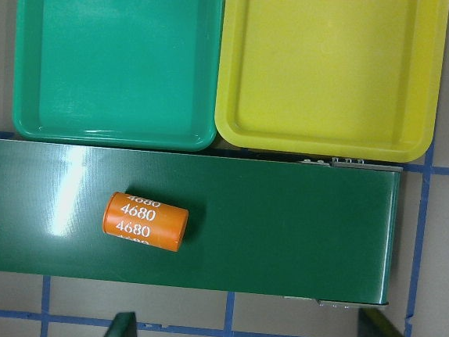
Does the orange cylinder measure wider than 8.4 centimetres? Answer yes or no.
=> No.
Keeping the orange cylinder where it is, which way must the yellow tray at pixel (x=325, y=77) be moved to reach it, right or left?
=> Left.
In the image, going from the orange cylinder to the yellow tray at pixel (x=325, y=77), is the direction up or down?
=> Up.
